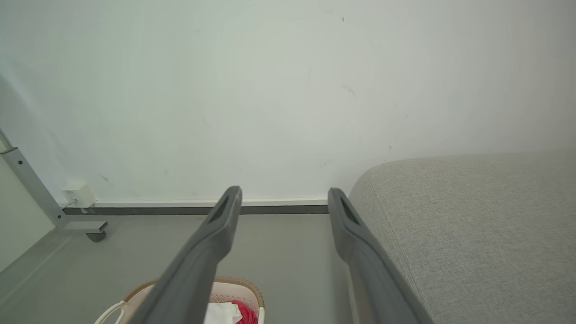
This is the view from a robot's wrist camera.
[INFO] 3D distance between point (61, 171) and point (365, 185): 113.6cm.
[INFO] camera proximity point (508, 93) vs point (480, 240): Point (480, 240).
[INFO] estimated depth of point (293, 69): 57.9cm.
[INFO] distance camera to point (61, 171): 84.0cm.
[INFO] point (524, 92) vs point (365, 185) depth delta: 12.0cm.
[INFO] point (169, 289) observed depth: 6.1cm.
